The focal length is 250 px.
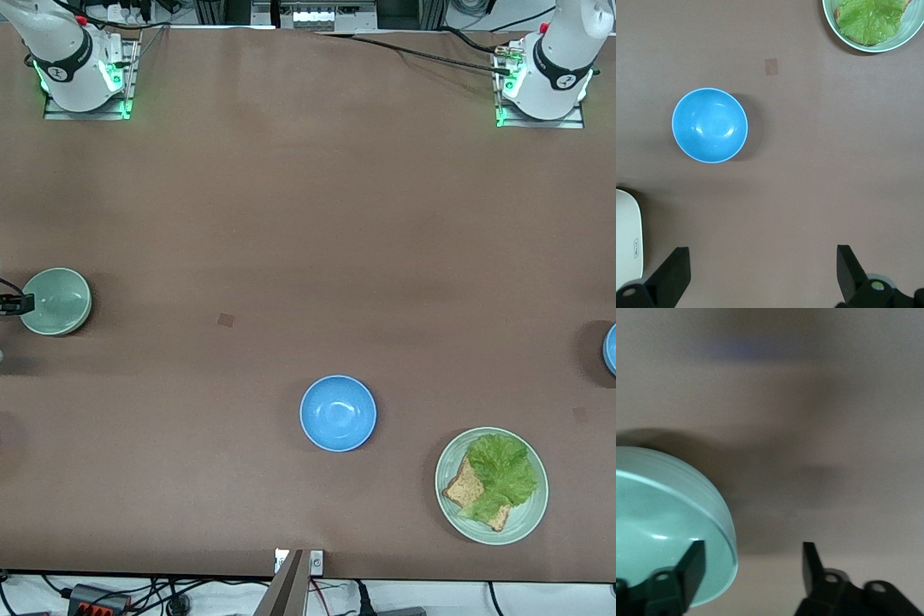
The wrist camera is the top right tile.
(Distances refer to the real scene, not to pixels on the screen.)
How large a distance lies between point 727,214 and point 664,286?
42.8 centimetres

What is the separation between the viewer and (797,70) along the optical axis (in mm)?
479

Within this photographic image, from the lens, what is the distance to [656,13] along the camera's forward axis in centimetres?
46.4

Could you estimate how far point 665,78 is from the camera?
48.7cm

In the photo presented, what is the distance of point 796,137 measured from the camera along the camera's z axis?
0.504m

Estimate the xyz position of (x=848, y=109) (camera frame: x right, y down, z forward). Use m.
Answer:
(0.157, -0.089, 0.491)

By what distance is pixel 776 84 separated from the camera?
0.485 m

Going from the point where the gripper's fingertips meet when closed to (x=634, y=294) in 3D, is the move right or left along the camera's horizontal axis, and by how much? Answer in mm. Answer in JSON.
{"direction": "left", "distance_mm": 52}

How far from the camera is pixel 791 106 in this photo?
1.615 feet

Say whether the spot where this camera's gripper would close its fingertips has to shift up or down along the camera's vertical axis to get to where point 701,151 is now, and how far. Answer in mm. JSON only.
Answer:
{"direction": "up", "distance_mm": 69}

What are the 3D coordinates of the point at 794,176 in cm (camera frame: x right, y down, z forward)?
(5.1, 4.6, 52.0)

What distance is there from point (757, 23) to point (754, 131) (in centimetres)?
20.2

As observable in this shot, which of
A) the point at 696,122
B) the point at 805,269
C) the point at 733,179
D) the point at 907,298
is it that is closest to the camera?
the point at 907,298

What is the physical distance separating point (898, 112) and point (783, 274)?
436 millimetres

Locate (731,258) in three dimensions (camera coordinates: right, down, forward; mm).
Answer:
(-87, 238, 563)

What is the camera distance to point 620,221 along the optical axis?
1.515 feet

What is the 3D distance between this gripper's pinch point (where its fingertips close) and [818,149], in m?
0.367

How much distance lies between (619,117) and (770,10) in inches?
14.09

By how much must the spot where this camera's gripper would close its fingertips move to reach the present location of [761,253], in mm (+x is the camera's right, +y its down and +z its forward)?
(-16, 159, 394)

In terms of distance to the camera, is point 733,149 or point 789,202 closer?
point 733,149

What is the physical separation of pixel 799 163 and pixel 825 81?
17.1 cm

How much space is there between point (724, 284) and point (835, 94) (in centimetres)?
49.1

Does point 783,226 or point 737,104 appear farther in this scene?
point 783,226

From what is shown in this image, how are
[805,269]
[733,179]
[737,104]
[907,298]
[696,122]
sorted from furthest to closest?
[805,269] > [733,179] > [696,122] > [737,104] > [907,298]

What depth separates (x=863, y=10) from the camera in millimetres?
425

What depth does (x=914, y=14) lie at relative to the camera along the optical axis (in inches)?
17.57

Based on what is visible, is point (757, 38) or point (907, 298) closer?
point (907, 298)
